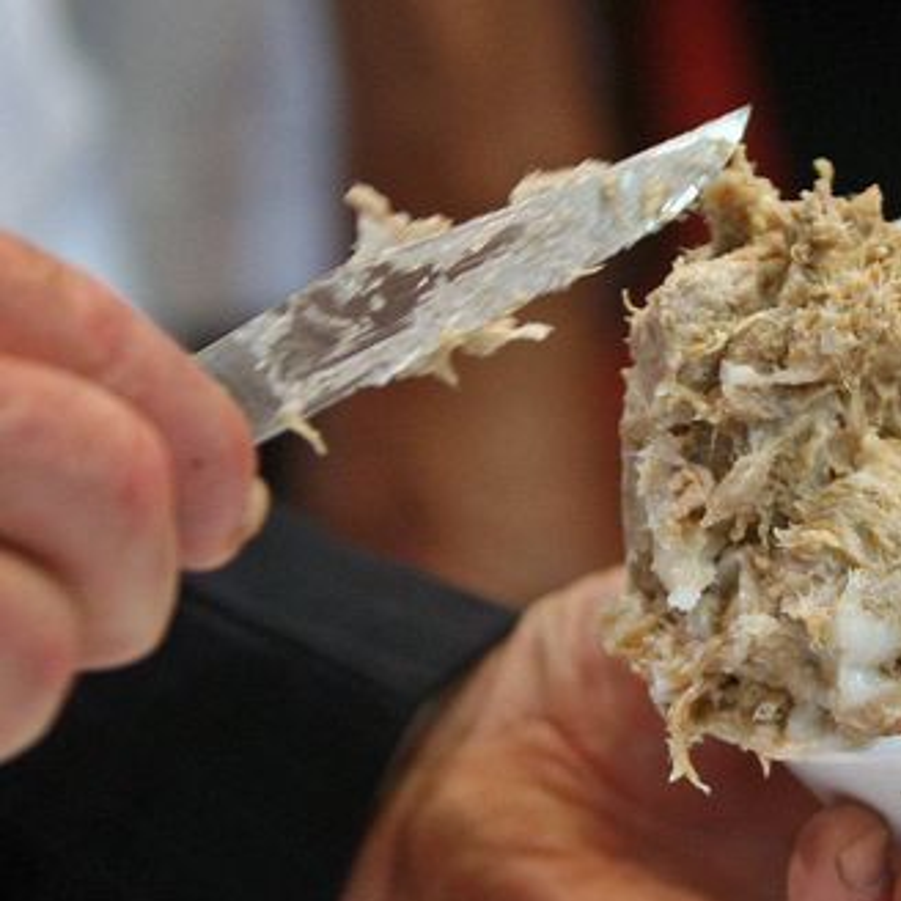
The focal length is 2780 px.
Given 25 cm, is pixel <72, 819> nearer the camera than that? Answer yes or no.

no

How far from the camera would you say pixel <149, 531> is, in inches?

approximately 15.4 in

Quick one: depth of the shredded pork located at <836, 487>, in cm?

approximately 41.6 cm

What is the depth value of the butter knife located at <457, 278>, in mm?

approximately 410 mm

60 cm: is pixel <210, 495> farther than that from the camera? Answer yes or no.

no

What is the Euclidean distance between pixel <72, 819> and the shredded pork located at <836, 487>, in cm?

approximately 19.3 cm

